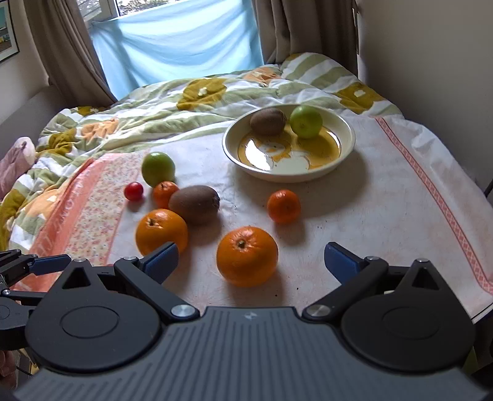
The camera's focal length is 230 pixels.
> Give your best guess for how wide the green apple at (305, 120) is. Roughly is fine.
Looks like 5 centimeters.
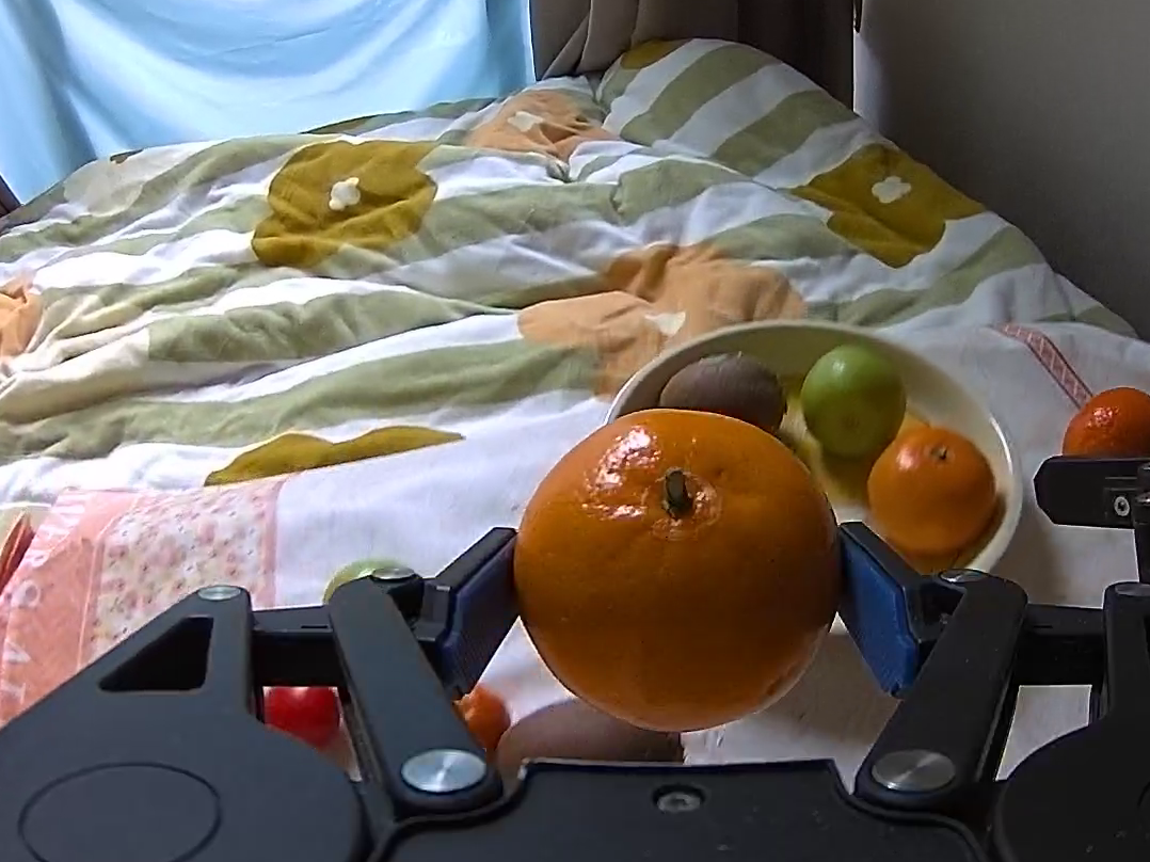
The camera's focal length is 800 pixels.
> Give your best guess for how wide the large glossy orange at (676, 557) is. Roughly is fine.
Looks like 5 centimeters.
